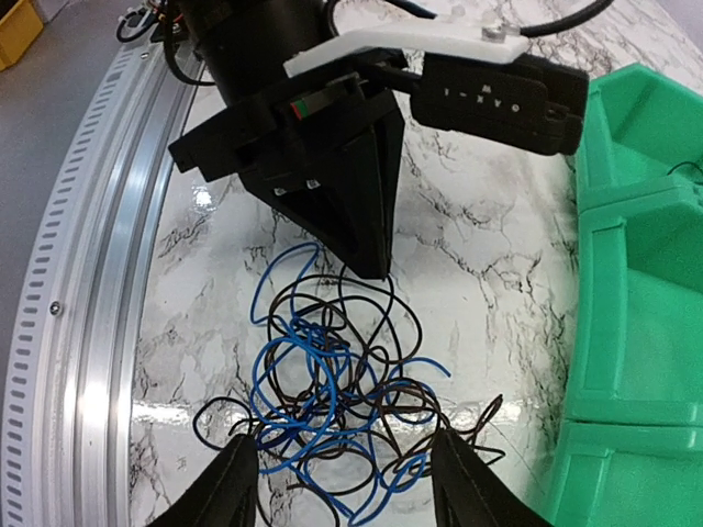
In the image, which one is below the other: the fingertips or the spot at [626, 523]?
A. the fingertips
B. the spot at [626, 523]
B.
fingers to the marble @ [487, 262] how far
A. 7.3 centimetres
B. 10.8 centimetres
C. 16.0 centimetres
C.
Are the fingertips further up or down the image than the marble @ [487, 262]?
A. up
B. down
B.
